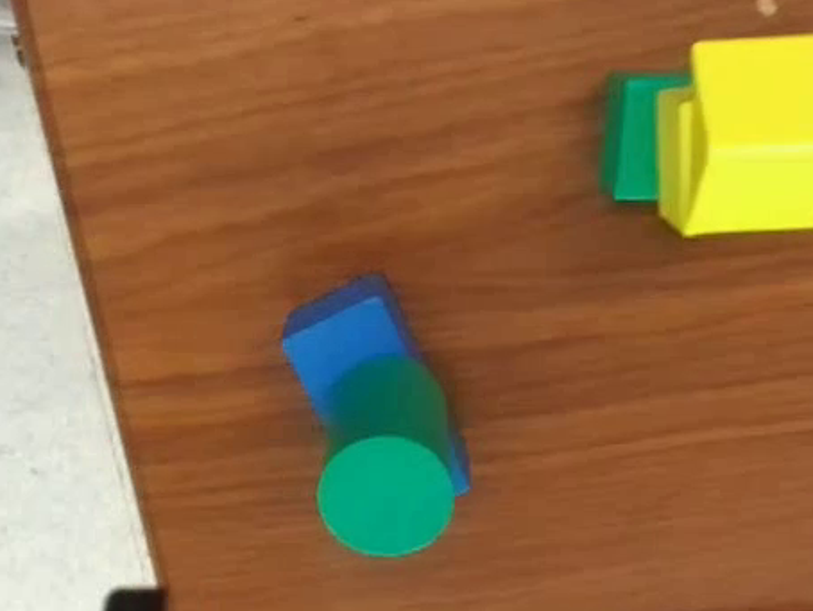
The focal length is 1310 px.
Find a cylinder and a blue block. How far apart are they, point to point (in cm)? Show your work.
Cylinder: pixel (385, 457), depth ≈ 28.0 cm
Blue block: pixel (348, 332), depth ≈ 33.6 cm
Offset in the image plane ≈ 3.4 cm
Depth offset = 33.6 - 28.0 = 5.6 cm
Straight-line distance = √(offset in the image plane² + depth offset²) = √(3.4² + 5.6²) = 6.6 cm
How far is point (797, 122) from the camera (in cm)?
26.5
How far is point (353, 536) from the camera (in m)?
0.287
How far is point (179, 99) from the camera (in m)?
0.346
